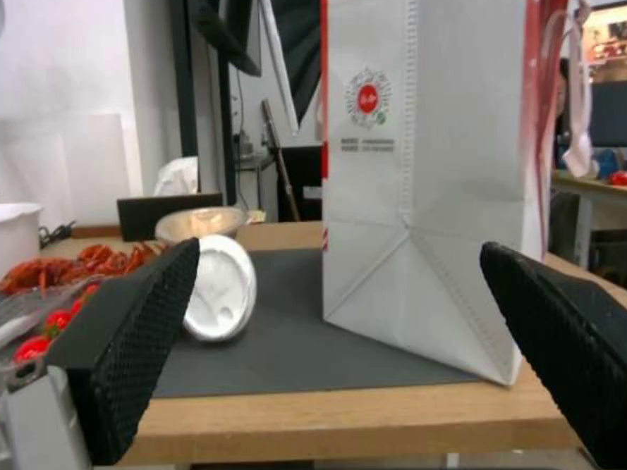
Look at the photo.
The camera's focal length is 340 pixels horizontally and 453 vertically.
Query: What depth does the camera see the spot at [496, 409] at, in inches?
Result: Estimated at 10.4 in.
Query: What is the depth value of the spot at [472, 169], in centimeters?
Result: Close to 28.1 cm.
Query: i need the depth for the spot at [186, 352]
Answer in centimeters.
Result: Estimated at 36.3 cm.
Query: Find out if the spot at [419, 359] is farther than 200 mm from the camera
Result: Yes.
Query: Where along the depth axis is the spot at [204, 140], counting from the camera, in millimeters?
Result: Looks like 1156 mm.
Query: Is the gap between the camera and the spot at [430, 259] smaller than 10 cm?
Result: No.
